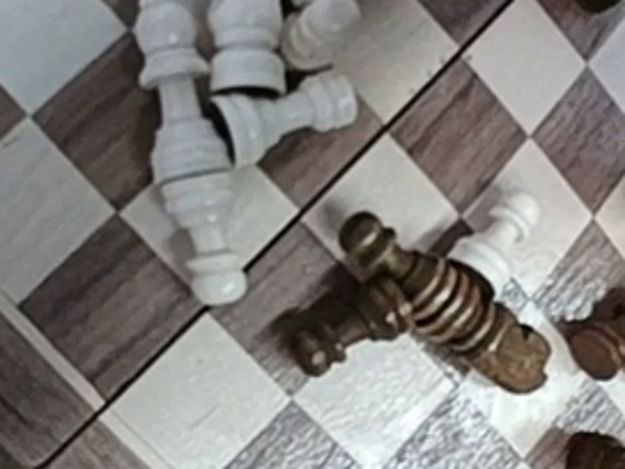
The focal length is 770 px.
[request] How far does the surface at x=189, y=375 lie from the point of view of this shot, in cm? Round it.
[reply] About 17 cm from the camera.
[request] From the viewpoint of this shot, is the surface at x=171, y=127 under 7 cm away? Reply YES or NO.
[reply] NO
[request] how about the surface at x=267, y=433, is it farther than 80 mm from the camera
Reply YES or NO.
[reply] YES
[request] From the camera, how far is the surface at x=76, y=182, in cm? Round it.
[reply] Around 16 cm.
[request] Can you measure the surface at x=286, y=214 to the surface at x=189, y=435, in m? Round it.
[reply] I get 0.05 m.
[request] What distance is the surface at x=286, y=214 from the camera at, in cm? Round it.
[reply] I'd say 18 cm.
